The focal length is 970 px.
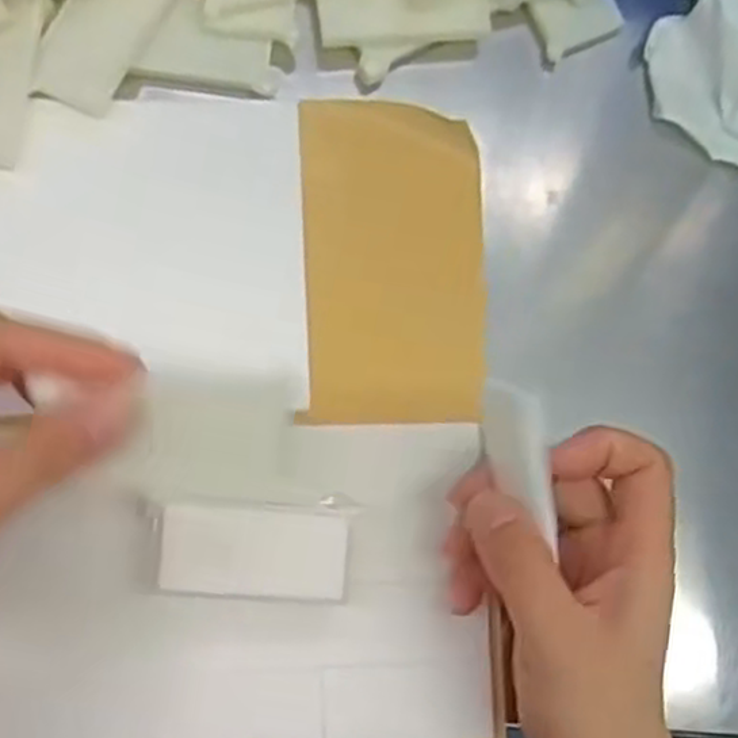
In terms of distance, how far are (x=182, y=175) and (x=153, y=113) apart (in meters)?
0.03

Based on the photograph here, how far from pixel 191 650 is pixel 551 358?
50.4 centimetres

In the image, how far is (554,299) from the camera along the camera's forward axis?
0.79m

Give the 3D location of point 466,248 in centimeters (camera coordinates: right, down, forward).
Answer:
(4.1, -4.9, 42.1)

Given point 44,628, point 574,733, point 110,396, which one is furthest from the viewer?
point 44,628

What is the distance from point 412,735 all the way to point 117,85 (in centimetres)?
28.5

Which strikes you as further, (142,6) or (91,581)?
(142,6)

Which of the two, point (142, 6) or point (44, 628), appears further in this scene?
point (142, 6)

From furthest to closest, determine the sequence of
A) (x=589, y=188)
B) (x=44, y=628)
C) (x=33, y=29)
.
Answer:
(x=589, y=188), (x=33, y=29), (x=44, y=628)

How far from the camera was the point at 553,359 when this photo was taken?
0.82m

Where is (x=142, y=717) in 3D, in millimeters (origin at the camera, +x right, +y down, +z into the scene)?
(-91, 140, 373)

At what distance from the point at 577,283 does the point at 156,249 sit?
44.2cm

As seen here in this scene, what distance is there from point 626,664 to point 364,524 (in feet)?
0.40

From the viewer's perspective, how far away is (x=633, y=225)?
0.72 metres

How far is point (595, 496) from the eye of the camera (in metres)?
0.36

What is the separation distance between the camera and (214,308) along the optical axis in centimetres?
40.4

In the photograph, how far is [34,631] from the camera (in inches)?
14.17

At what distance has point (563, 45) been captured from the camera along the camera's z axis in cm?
45.4

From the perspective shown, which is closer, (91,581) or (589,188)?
(91,581)

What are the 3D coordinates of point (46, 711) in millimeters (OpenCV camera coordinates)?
(-125, 133, 359)

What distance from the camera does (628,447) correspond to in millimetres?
352

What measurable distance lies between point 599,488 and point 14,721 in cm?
24.0

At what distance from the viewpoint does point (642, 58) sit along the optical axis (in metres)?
0.46
